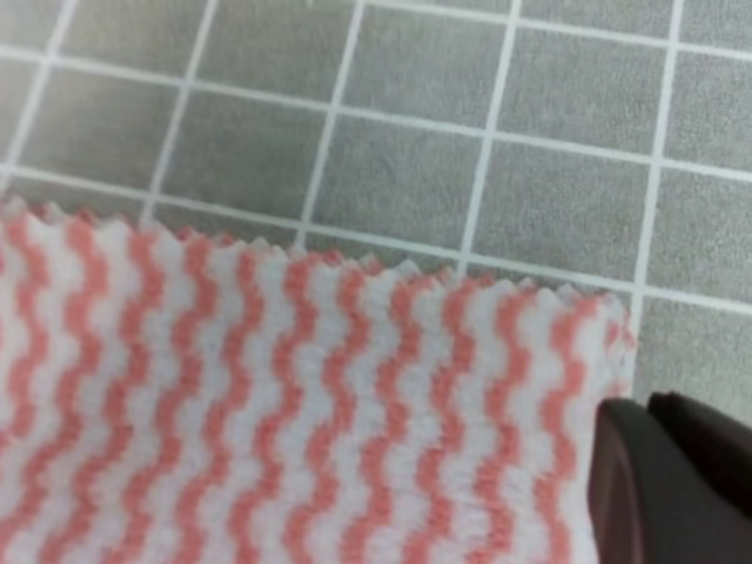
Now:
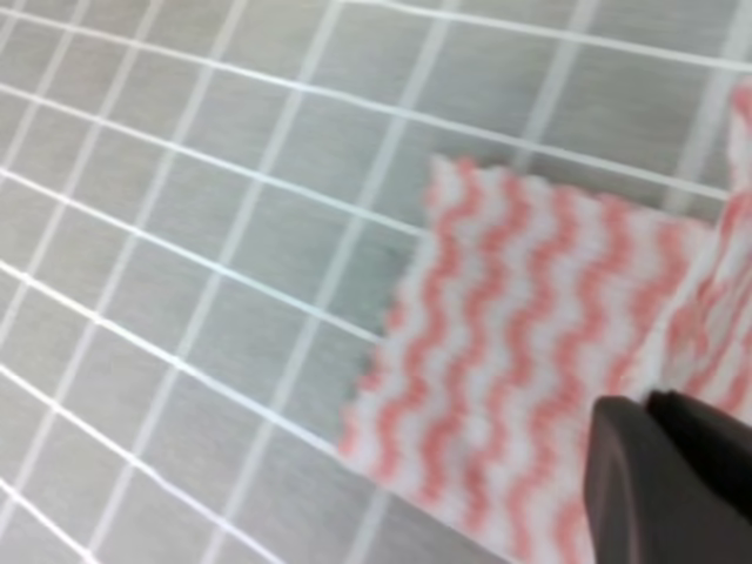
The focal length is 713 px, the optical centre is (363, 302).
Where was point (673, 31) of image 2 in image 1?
[144, 56]
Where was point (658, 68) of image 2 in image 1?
[133, 91]
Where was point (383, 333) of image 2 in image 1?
out of view
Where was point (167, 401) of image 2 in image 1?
out of view
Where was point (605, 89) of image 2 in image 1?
[87, 112]
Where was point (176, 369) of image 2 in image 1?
out of view
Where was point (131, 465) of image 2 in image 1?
out of view
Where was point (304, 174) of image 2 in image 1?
out of view
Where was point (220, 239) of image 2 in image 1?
out of view
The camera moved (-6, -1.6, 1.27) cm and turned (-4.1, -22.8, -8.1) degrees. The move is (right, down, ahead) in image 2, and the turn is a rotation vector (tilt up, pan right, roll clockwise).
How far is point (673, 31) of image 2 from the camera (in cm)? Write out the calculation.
In image 1: (144, 56)
Lens distortion: small
With the camera's turn undone = (144, 56) rotated by (4.1, 22.8, 8.1) degrees = (472, -3)
Shift in x = 472 - 673 = -201 px
Pixels from centre = 472 - 363 = 109 px
Depth = (focal length · move right - pixels from centre · move ahead) / shift = (713 · (-6) - 109 · 1.27) / (-201) = (-4278 - 138.43) / (-201) = -4416.43 / (-201) = 22.0 cm
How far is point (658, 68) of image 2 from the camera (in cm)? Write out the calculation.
In image 1: (133, 91)
Lens distortion: small
With the camera's turn undone = (133, 91) rotated by (4.1, 22.8, 8.1) degrees = (457, 33)
Shift in x = 457 - 658 = -201 px
Pixels from centre = 457 - 363 = 94 px
Depth = (focal length · move right - pixels from centre · move ahead) / shift = (713 · (-6) - 94 · 1.27) / (-201) = (-4278 - 119.38) / (-201) = -4397.38 / (-201) = 21.9 cm
